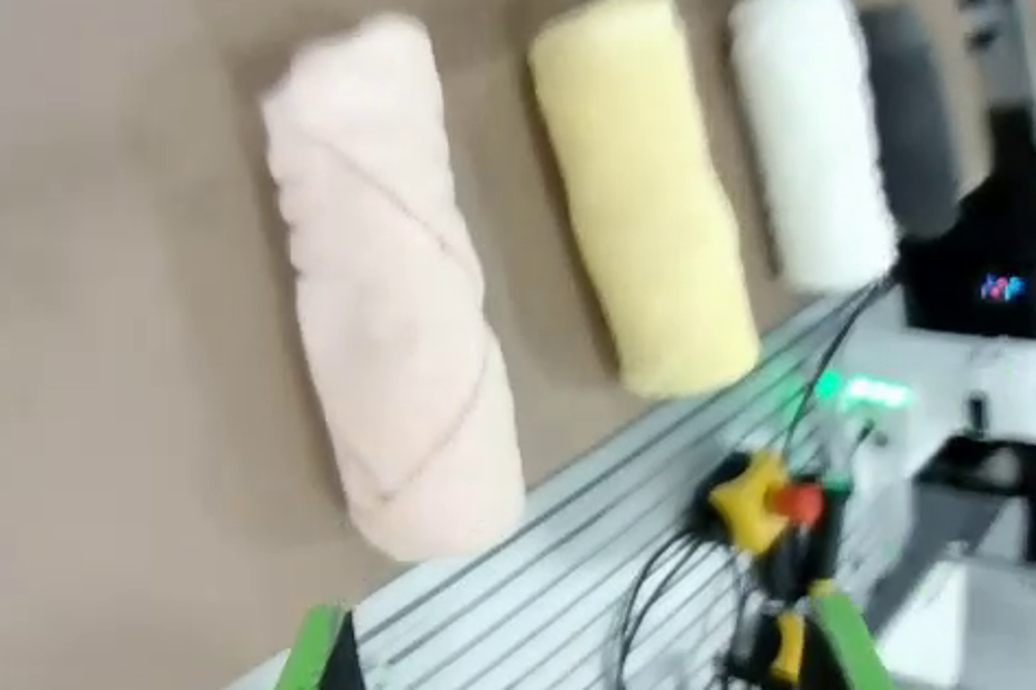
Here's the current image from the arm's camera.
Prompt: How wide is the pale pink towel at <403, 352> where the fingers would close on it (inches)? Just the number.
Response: 2.9

